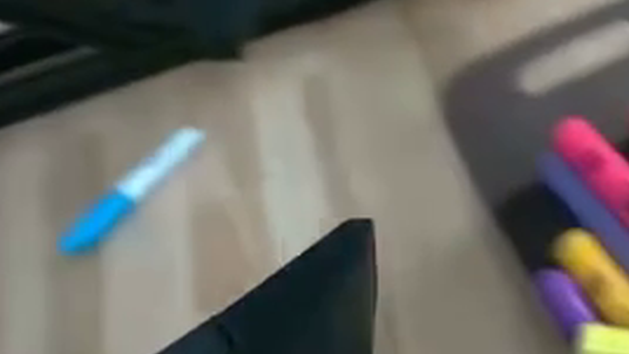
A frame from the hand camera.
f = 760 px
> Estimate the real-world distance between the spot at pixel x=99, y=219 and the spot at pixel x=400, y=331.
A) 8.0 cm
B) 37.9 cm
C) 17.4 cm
C)
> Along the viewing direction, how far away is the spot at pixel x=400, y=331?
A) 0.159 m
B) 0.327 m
B)
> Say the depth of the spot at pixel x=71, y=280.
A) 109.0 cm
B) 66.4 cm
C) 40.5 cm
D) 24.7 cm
C)
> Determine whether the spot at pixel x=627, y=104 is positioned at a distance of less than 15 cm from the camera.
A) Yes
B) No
B)
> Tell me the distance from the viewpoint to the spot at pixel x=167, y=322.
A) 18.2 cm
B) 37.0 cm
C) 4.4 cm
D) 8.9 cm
B)
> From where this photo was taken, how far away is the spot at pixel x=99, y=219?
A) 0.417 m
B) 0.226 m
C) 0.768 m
A)
